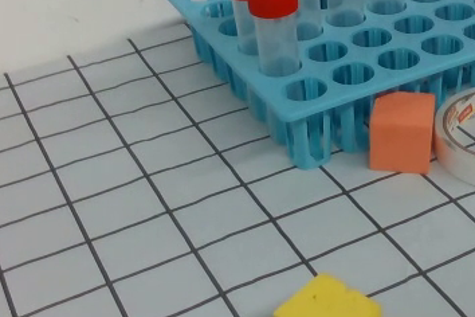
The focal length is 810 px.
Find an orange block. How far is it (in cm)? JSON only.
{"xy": [401, 117], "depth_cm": 47.9}
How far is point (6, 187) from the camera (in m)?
0.500
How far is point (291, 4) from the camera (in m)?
0.474
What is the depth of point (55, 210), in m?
0.479
